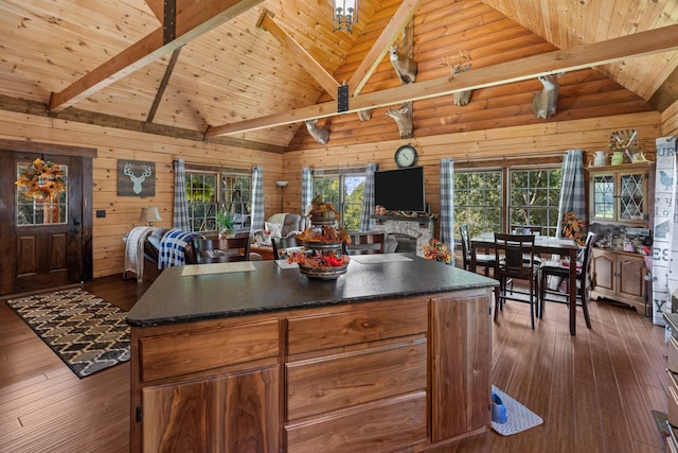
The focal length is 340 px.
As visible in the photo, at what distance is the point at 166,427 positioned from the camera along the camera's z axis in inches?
52.2

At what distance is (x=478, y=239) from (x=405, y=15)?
295cm

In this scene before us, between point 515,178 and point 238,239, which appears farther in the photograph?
point 515,178

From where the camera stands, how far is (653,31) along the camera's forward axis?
109 inches

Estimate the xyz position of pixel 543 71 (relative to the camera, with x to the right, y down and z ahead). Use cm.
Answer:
(208, -157, 340)

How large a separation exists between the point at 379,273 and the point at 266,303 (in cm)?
86

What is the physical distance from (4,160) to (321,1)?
548 centimetres

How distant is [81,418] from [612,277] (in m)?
5.70

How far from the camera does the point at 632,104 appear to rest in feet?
15.3

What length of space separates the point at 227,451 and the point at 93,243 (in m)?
5.53

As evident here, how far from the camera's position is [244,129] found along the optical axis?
6.43 m

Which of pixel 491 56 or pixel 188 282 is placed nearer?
pixel 188 282

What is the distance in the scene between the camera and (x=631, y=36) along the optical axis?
2.90 metres

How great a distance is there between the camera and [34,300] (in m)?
4.51

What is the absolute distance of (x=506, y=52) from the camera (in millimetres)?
5586

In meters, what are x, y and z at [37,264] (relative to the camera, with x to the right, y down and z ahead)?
(-4.50, 0.57, 5.01)

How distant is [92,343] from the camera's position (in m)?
3.15

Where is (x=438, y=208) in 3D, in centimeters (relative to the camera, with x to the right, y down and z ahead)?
(191, -35, 646)

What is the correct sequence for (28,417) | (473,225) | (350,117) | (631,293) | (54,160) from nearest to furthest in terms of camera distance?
(28,417), (631,293), (54,160), (473,225), (350,117)

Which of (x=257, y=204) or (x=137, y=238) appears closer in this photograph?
(x=137, y=238)

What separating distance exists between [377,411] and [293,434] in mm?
428

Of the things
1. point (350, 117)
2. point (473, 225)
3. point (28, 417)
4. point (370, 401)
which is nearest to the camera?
point (370, 401)

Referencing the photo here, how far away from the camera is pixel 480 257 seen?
4.59m
